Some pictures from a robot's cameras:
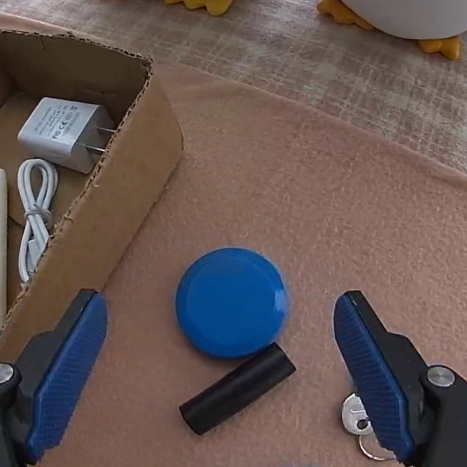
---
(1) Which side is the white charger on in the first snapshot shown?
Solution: left
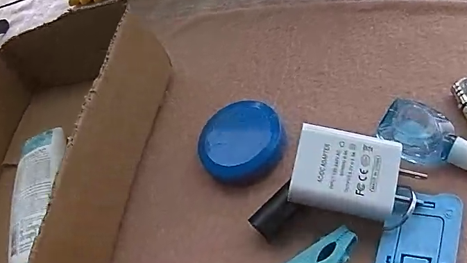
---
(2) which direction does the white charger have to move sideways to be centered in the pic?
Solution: left
